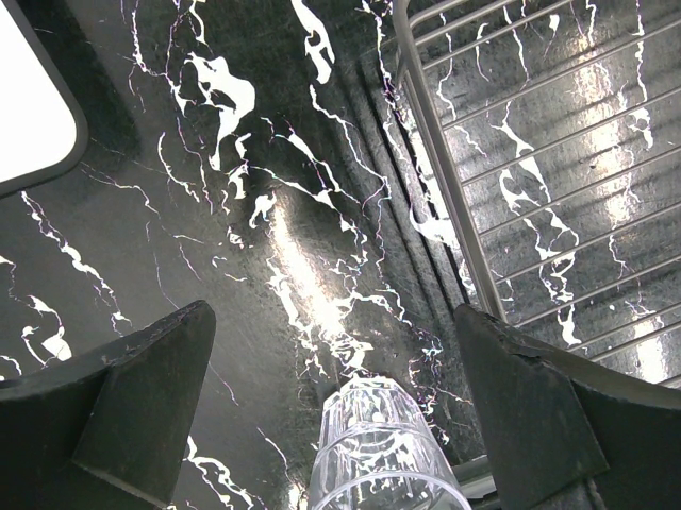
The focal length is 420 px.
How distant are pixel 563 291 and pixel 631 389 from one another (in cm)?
20.5

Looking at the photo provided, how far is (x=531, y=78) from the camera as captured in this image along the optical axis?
0.220 meters

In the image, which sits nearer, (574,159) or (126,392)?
(126,392)

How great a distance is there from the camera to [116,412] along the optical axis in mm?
84

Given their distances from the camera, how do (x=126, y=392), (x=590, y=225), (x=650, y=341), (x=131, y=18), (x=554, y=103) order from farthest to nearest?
(x=650, y=341) > (x=590, y=225) > (x=554, y=103) > (x=131, y=18) > (x=126, y=392)

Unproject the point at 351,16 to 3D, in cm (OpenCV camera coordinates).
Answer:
(0.5, -12.2, 20.7)

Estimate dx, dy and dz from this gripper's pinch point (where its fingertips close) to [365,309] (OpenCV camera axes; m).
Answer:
(0.016, 0.012, 0.108)

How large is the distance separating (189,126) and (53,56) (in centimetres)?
7.2

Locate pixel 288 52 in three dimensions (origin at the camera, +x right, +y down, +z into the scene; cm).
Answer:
(-2.7, -10.5, 21.0)

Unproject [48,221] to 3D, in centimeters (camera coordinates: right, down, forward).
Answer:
(-16.5, -2.1, 23.1)

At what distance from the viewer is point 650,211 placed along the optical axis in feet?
0.810

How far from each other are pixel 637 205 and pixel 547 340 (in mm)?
99

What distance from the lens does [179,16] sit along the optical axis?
0.203m

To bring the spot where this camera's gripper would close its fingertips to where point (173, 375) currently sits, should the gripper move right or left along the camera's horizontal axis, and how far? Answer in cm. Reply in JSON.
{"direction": "left", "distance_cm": 4.4}

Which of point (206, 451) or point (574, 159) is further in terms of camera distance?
point (206, 451)

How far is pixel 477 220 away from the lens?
243 mm

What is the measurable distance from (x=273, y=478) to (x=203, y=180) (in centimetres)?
21.4

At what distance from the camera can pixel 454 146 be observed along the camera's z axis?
229 mm

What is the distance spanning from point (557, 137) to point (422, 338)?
14.2cm

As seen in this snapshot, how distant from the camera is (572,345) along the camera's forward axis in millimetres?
274

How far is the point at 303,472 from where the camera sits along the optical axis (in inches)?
11.62

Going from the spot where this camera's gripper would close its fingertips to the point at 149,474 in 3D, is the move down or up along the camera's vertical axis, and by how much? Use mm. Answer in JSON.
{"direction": "down", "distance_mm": 33}

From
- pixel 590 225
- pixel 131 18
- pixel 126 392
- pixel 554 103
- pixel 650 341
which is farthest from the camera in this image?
pixel 650 341

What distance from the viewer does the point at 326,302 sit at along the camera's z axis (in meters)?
0.255

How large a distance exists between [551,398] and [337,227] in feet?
0.554

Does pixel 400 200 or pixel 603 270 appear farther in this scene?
pixel 603 270

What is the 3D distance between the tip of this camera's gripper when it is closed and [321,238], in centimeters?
9.8
